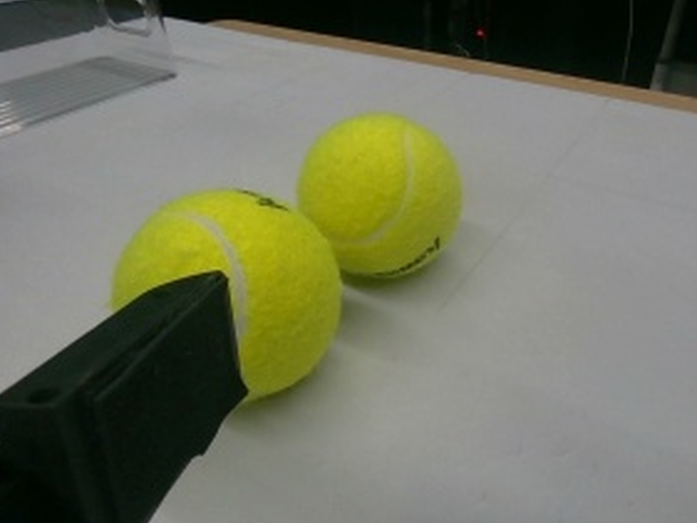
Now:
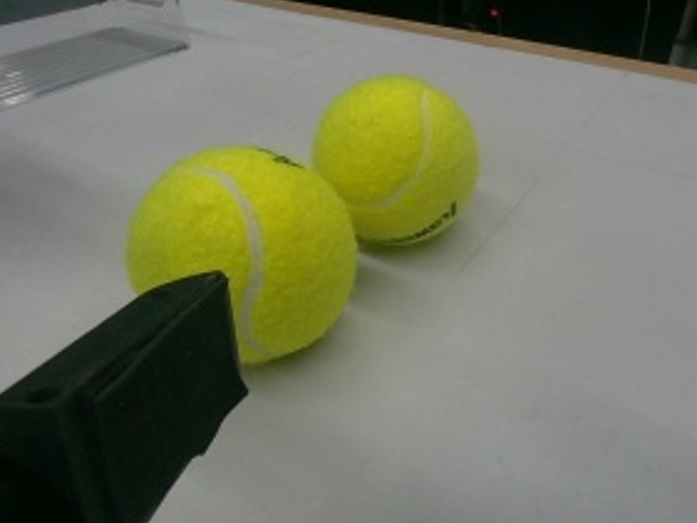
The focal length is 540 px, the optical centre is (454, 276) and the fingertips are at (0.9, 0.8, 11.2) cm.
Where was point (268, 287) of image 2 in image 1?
[253, 330]
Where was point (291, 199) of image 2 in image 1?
[275, 243]
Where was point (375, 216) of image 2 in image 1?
[360, 252]
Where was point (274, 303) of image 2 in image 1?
[259, 346]
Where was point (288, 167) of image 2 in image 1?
[273, 209]
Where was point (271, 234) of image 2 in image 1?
[256, 278]
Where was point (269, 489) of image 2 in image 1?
out of view
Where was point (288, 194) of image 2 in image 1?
[273, 238]
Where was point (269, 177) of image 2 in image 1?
[253, 221]
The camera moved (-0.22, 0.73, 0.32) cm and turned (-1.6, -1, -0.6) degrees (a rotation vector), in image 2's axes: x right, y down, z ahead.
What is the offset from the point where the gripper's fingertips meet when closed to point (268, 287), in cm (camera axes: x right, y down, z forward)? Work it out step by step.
Match in image 1: (253, 330)
Lens distortion: small
Corrected for the turn = (253, 330) rotated by (1.6, 1, 0.6) degrees = (264, 312)
Disparity in y = 312 − 287 = 25 px
Pixels from centre = 312 − 276 = 36 px
Depth = (focal length × move down − pixels from centre × move ahead) ÷ disparity = (540 × 0.73 − 36 × 0.32) ÷ 25 = (394.2 − 11.52) ÷ 25 = 382.68 ÷ 25 = 15.3 cm
Right of the camera = (x − centre x) × depth ÷ focal length = (268 − 454) × 15.3 ÷ 540 = -5.3 cm
Down from the camera = (y − centre y) × depth ÷ focal length = (287 − 276) × 15.3 ÷ 540 = 0.3 cm
From the fingertips = (right, down, depth) − fingertips = (-5.3, 0.3, 15.3) − (0.9, 0.8, 11.2) = (-6.2, -0.5, 4.1) cm
Would closing now pinch that exact spot? no
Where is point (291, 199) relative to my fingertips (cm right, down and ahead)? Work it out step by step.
Match in image 1: (275, 243)
Lens distortion: small
Corrected for the turn = (275, 243) rotated by (1.6, 1, 0.6) degrees = (285, 226)
Disparity in y = 226 − 199 = 27 px
Pixels from centre = 226 − 276 = -50 px
Depth = (focal length × move down − pixels from centre × move ahead) ÷ disparity = (540 × 0.73 − (-50) × 0.32) ÷ 27 = (394.2 − (-16)) ÷ 27 = 410.2 ÷ 27 = 15.2 cm
Right of the camera = (x − centre x) × depth ÷ focal length = (291 − 454) × 15.2 ÷ 540 = -4.6 cm
Down from the camera = (y − centre y) × depth ÷ focal length = (199 − 276) × 15.2 ÷ 540 = -2.2 cm
From the fingertips = (right, down, depth) − fingertips = (-4.6, -2.2, 15.2) − (0.9, 0.8, 11.2) = (-5.5, -3.0, 4.0) cm
Would closing now pinch that exact spot? no
